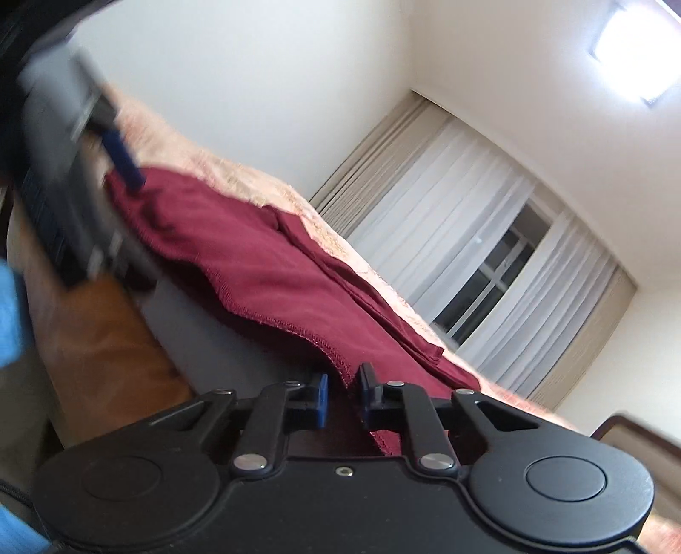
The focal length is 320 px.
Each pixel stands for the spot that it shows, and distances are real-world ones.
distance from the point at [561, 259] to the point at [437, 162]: 155 centimetres
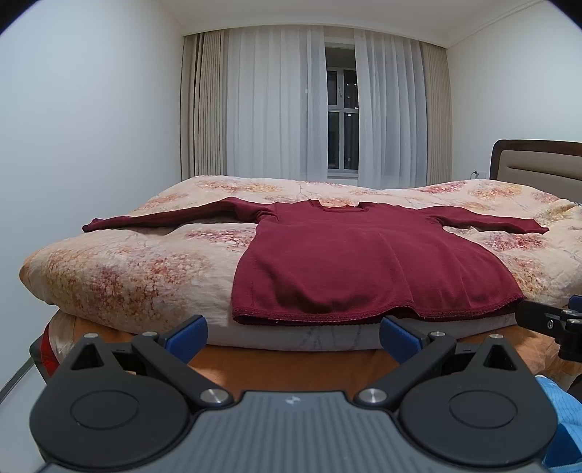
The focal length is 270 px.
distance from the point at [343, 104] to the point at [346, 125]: 30 centimetres
